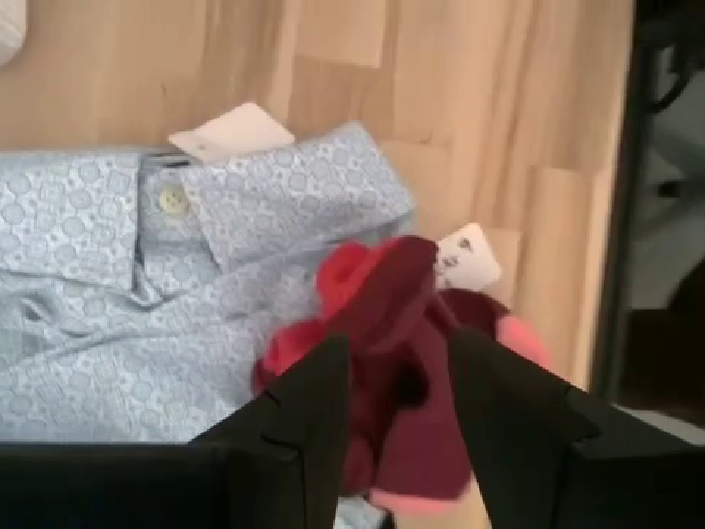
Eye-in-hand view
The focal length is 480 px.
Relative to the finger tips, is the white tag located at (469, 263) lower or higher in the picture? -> higher
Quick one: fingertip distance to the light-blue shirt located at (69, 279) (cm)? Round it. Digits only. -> 13
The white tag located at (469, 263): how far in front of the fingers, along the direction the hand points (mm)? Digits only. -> 146
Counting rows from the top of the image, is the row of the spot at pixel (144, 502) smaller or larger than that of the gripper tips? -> larger
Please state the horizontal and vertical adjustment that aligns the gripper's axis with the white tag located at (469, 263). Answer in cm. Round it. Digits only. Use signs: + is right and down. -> 5, 3
